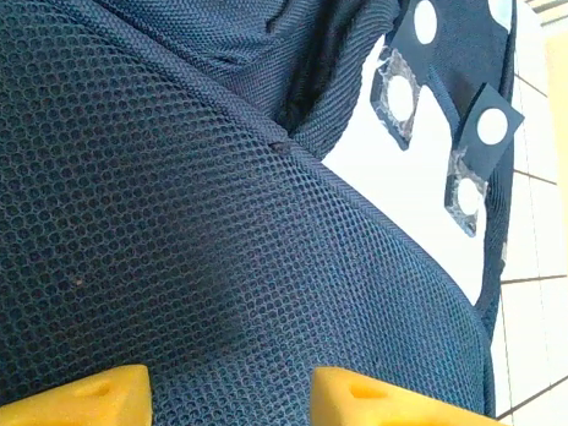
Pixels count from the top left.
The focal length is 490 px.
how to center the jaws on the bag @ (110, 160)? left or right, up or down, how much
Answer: Left by 22 mm; up by 42 mm
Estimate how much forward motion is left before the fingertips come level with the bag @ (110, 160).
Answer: 12 mm
